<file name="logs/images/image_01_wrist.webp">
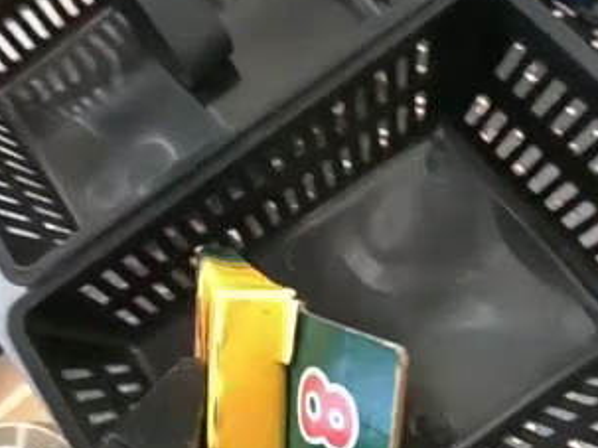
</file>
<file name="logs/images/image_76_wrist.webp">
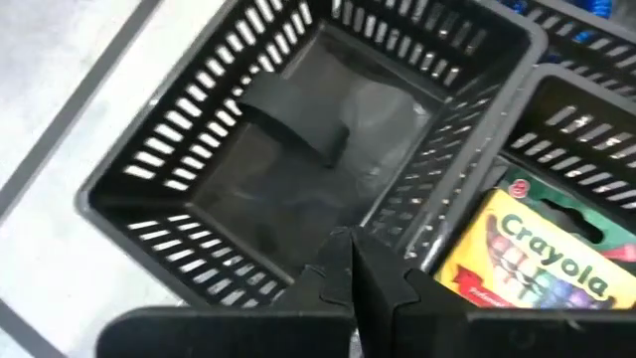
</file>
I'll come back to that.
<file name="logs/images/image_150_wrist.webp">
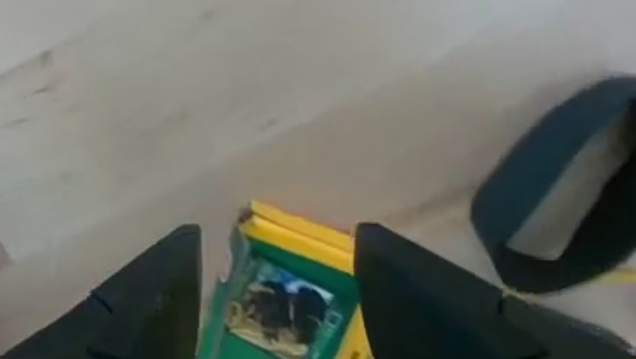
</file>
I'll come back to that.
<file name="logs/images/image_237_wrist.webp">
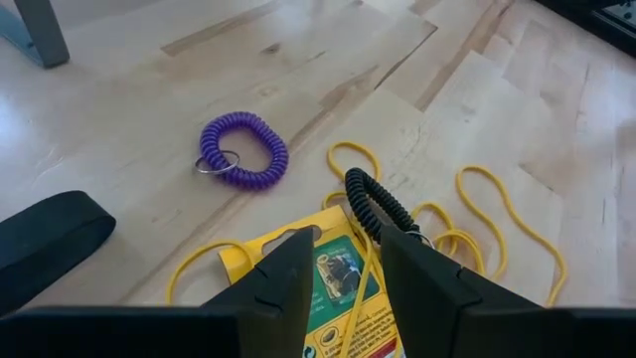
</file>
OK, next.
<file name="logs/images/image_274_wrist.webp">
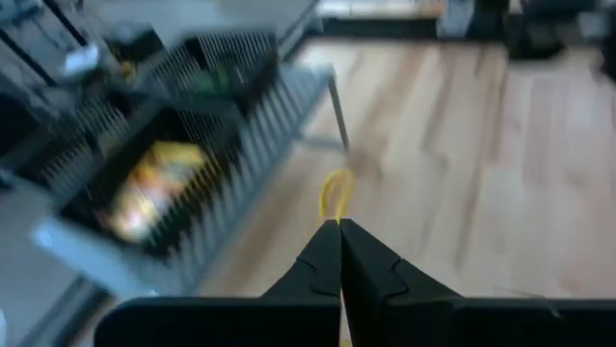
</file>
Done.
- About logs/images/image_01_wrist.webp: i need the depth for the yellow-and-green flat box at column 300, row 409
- I'd say 7.4 cm.
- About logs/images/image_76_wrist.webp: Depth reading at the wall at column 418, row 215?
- The camera is 10.9 cm from the wall at column 418, row 215.
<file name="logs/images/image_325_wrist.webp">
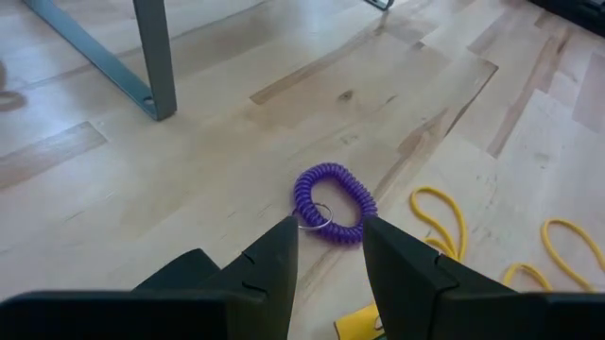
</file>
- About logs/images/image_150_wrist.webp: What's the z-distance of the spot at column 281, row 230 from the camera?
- Around 13.3 cm.
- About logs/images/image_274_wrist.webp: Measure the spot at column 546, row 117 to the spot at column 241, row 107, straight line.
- About 41.4 cm, straight-line.
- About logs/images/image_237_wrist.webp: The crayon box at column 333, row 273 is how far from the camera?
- The crayon box at column 333, row 273 sits about 15.6 cm away.
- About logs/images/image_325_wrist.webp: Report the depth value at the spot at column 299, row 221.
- That's 17.7 cm.
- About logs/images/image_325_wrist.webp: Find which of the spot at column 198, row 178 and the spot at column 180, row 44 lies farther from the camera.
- I'd go with the spot at column 180, row 44.
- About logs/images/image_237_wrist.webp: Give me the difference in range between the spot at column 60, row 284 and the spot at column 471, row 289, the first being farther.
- It's 6.7 cm deeper.
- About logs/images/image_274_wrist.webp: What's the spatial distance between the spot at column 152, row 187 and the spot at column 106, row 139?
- Close to 16.2 cm.
